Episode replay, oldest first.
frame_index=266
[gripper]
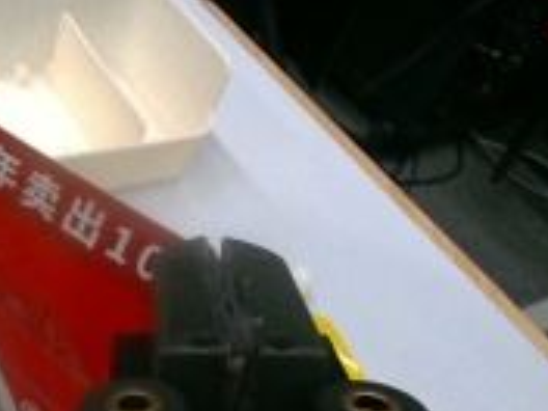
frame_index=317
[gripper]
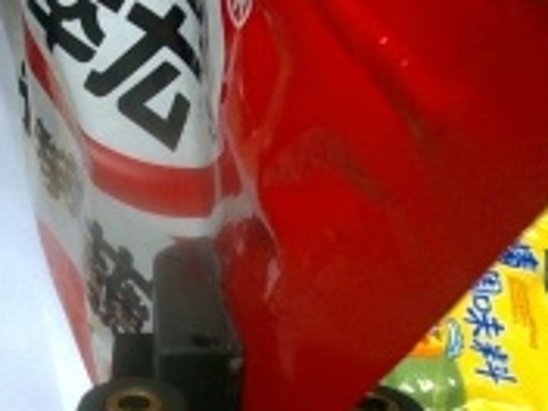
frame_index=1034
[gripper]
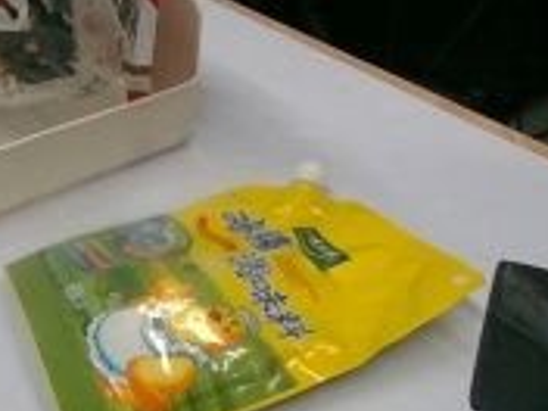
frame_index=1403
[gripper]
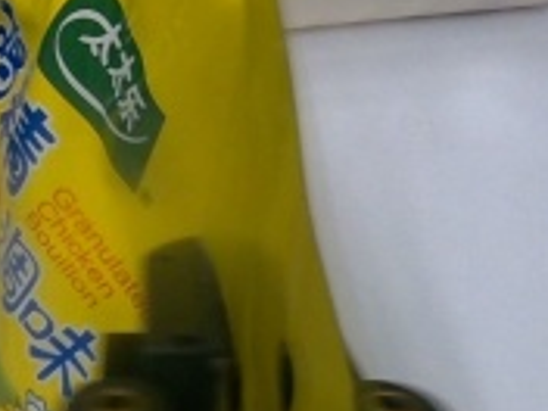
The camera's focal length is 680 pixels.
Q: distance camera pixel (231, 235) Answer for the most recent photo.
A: about 8.8 cm
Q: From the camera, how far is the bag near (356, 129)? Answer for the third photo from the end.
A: about 6.4 cm
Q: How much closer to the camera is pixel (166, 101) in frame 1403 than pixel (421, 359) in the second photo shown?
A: 19.2 cm
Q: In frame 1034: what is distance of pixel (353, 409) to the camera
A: about 30.1 cm
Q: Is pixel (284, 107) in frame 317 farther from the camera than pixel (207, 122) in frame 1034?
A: no
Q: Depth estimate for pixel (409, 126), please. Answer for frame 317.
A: about 5.9 cm
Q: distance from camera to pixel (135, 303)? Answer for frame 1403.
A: about 10.3 cm
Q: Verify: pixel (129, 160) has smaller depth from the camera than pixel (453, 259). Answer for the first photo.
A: yes
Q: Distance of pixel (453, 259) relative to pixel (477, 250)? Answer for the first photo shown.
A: about 125.4 cm
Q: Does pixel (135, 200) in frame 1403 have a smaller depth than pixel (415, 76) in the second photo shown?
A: no
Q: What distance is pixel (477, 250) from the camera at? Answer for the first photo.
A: about 176.6 cm
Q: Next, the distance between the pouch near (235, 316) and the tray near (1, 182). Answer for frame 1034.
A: about 16.5 cm
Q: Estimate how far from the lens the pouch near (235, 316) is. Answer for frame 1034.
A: about 31.1 cm
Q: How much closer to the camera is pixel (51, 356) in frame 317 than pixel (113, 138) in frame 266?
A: 18.6 cm
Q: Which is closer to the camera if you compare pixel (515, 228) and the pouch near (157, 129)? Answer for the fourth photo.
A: the pouch near (157, 129)
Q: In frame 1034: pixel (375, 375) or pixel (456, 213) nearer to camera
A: pixel (375, 375)
